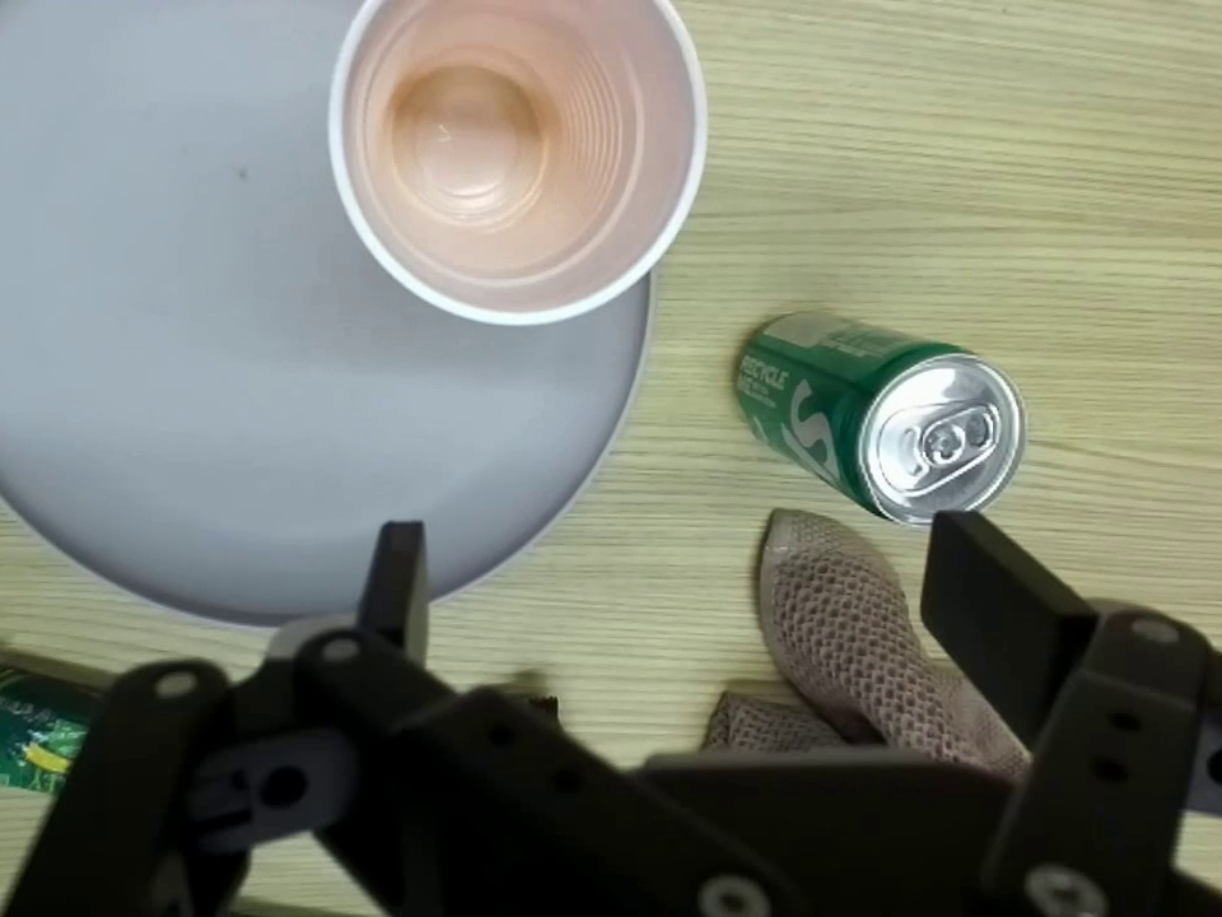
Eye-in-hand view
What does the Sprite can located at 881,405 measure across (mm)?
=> About 53 mm
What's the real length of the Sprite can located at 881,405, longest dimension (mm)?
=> About 104 mm
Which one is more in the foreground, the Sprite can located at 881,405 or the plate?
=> The Sprite can
